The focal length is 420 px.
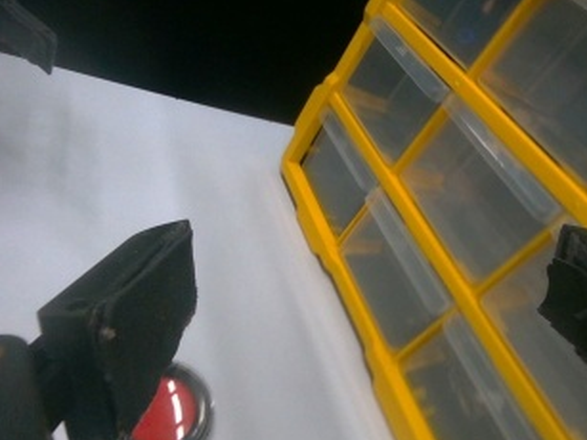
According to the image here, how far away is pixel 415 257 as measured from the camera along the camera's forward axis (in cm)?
30.9

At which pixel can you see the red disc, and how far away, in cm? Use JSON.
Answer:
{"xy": [167, 414], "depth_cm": 25.0}

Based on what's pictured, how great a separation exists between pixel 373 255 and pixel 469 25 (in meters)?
0.194

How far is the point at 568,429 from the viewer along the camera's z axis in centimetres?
21.7

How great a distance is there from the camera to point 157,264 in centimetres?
7.8

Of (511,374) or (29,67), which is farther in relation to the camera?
(29,67)

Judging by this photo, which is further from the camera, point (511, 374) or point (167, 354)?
point (511, 374)

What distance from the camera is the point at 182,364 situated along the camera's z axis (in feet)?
0.924

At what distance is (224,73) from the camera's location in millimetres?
540

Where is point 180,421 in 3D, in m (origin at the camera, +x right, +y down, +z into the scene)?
(-0.066, 0.119, 0.250)

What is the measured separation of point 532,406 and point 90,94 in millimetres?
462

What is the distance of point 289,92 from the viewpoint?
599 mm

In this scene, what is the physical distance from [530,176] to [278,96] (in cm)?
41.7

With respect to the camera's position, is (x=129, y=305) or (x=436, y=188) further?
(x=436, y=188)

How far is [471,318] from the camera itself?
267 millimetres

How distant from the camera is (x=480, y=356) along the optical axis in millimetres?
259

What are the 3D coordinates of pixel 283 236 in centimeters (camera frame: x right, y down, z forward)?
(-0.8, 1.6, 41.8)

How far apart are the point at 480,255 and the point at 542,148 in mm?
78
